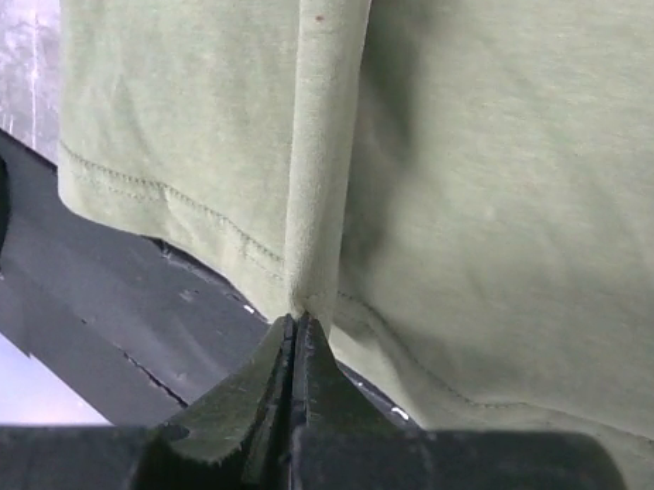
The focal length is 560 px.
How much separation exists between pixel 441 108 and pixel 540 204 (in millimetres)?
33

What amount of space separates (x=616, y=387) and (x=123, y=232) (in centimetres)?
18.2

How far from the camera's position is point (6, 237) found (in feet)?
0.907

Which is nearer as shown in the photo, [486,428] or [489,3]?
[489,3]

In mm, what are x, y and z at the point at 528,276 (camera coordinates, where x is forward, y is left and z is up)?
(137, -50, -8)

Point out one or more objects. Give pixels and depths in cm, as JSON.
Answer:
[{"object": "folded bottom hem", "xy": [310, 302], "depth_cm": 14.8}]

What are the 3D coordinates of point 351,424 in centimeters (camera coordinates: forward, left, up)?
(7.9, -0.3, -2.6)

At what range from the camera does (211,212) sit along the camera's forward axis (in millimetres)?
184

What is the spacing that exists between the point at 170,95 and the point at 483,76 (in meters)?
0.101

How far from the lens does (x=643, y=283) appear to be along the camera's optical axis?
4.86 inches

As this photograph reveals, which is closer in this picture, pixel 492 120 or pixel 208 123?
pixel 492 120

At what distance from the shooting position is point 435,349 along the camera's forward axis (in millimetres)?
155

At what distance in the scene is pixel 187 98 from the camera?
0.579ft

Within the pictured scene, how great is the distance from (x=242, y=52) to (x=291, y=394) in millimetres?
105

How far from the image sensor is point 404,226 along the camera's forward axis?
151mm

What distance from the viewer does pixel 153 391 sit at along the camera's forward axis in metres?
0.244

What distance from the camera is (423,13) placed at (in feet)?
0.429

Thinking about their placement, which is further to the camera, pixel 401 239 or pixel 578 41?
pixel 401 239
